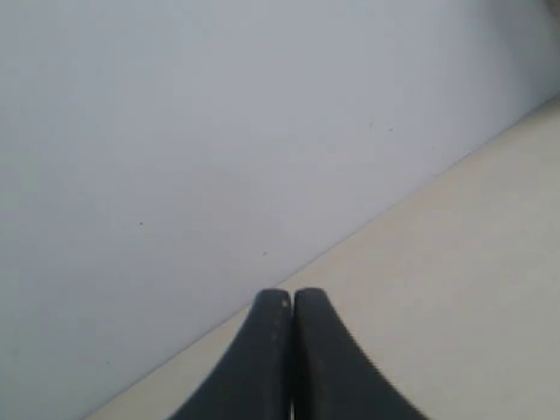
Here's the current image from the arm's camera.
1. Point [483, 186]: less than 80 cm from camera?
Yes
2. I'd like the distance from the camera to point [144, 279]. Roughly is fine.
69 cm
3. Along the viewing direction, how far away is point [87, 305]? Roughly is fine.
70 cm
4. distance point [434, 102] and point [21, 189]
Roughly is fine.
44 cm
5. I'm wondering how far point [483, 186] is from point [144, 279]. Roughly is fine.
38 cm
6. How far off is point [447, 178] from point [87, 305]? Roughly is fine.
43 cm
